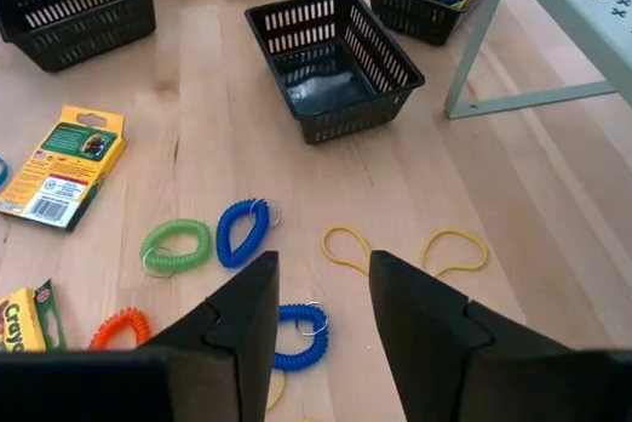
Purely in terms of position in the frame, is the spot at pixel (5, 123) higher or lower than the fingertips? higher
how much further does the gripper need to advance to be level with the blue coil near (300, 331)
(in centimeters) 12.3
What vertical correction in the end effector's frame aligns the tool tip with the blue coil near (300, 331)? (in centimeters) down: 12.1
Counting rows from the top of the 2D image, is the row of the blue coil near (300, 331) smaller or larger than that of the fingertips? larger
